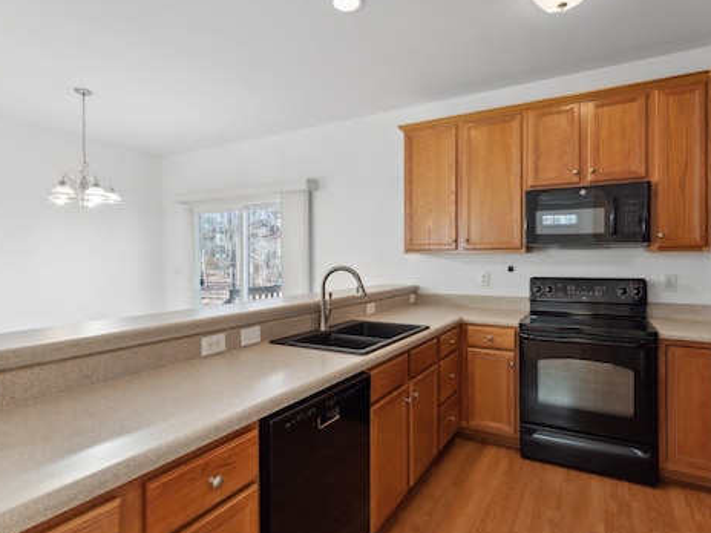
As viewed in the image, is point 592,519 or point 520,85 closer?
point 592,519

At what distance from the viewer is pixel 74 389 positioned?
1.37 metres

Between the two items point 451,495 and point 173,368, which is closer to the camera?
point 173,368

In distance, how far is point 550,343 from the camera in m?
2.53

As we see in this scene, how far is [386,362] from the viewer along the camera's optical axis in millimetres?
1942

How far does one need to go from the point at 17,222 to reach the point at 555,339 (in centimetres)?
470

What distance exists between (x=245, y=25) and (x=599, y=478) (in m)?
3.32

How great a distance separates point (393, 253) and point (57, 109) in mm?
3160

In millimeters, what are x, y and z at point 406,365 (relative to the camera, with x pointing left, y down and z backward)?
(-263, 503, -2134)

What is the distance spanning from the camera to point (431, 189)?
10.9 feet

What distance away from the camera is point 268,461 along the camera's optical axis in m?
1.24

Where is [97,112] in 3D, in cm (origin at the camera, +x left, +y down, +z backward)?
(228, -136, -393)

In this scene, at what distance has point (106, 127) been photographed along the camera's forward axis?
437 centimetres

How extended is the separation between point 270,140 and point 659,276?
12.4 feet

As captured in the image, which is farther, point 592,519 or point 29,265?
point 29,265

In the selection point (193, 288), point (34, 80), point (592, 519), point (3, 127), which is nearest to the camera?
point (592, 519)

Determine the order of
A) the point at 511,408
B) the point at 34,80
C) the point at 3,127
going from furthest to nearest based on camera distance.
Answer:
the point at 3,127
the point at 34,80
the point at 511,408

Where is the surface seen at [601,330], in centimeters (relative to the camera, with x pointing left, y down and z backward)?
(-146, 38, -246)

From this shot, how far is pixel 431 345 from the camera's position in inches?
96.5

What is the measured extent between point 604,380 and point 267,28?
111 inches

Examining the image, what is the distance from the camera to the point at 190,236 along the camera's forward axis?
5.30 m

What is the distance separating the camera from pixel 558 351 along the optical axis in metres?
2.51

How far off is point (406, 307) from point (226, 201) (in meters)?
2.67
